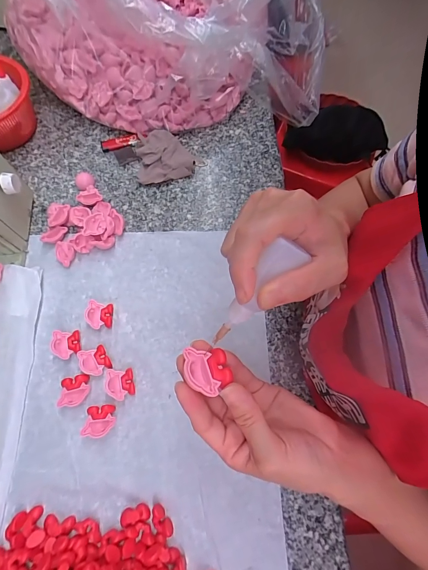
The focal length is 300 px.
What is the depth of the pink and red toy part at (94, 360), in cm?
37.2
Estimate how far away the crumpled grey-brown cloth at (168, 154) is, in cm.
48.0
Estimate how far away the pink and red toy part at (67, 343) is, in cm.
37.7
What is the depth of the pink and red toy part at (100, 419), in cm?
34.7
